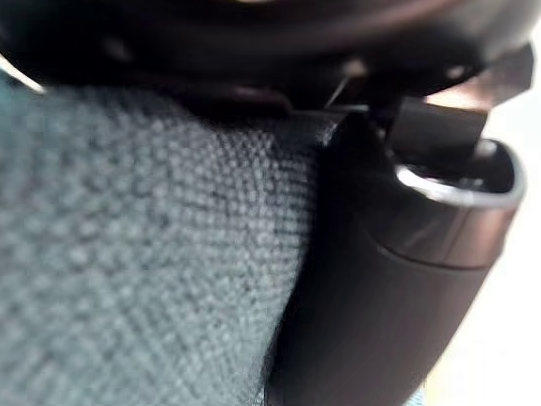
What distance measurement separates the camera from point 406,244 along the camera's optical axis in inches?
2.07

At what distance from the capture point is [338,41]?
1.91 inches

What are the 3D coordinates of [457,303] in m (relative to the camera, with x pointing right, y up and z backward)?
(0.035, -0.019, -0.056)

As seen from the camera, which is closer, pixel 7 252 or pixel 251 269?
pixel 7 252

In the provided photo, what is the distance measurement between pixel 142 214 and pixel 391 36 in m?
0.048

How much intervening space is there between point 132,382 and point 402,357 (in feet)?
0.168

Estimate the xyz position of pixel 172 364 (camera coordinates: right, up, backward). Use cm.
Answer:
(-1.8, -2.9, -5.3)

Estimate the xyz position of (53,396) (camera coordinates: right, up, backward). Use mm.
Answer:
(-32, -28, -42)

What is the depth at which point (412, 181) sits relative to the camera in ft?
0.164

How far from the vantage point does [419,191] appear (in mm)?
49

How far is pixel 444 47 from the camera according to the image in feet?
0.162

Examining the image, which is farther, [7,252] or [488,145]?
[488,145]

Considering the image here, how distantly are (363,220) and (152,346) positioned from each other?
0.043m

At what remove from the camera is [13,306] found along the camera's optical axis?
3.8 centimetres

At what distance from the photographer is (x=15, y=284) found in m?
0.038

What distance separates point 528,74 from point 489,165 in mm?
17

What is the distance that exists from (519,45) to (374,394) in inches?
2.85

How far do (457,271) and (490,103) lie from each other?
32 mm

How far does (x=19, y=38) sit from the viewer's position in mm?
47

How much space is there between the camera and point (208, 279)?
0.053 meters
